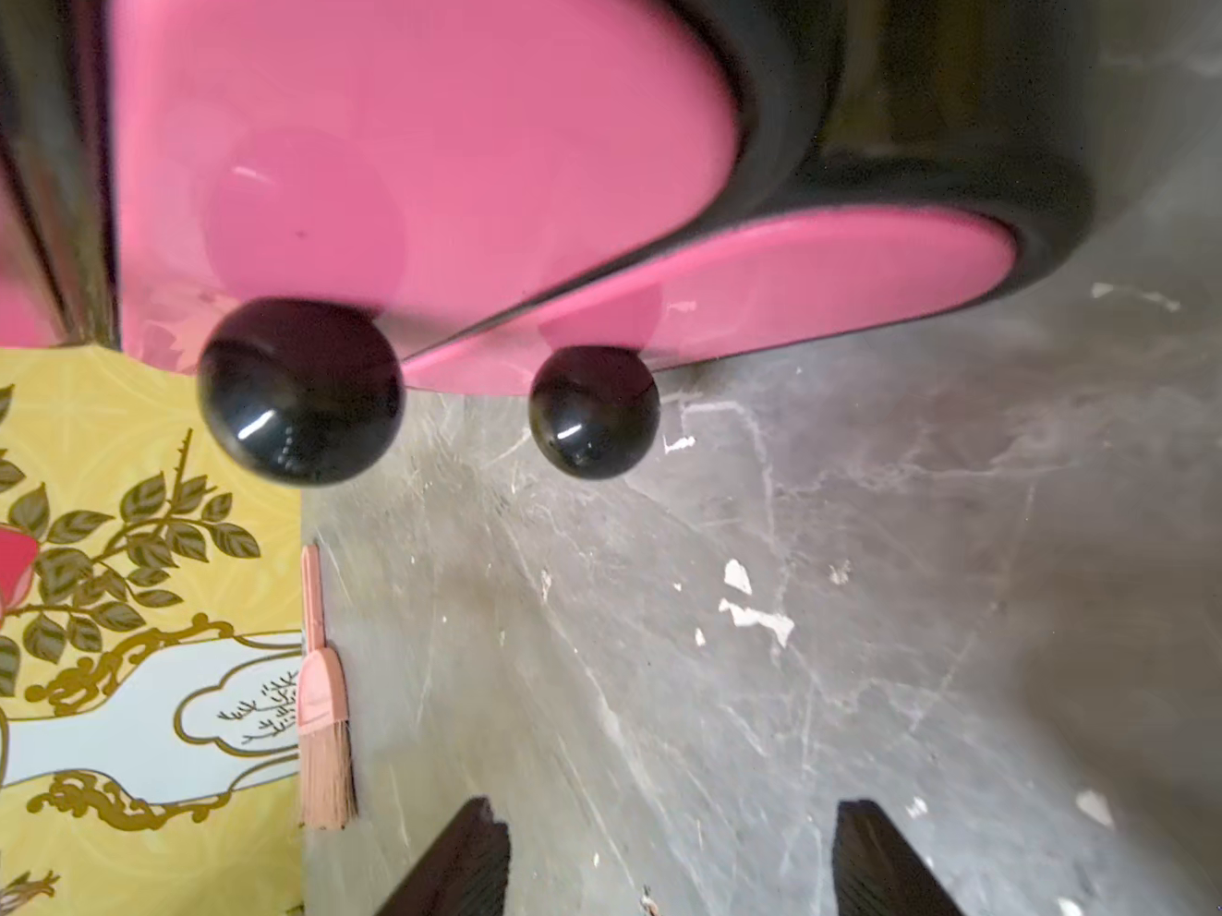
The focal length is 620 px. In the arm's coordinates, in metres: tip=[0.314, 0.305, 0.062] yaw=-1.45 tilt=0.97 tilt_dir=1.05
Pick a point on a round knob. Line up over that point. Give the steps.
Round knob: at (298, 368)
Spot straight below the gripper: (867, 744)
Error right in the image ≈ -0.032 m
Error up in the image ≈ 0.064 m
Image right, in the arm's axes = (cos(yaw), sin(yaw)) = (cos(-1.45), sin(-1.45)) = (0.121, -0.993)
Image up, in the arm's axes = (-sin(yaw), cos(yaw)) = (0.993, 0.121)
Move = error right · image right + error up · image up = -0.032 · (0.121, -0.993) + 0.064 · (0.993, 0.121) = (0.060, 0.040) m
Target = tip + move = (0.314, 0.305) + (0.060, 0.040) = (0.374, 0.345) m
Distance to move = √(0.060² + 0.040²) = 0.072 m
Lined up already (within 0.02 m)? 0.072 ≥ 0.02, so no
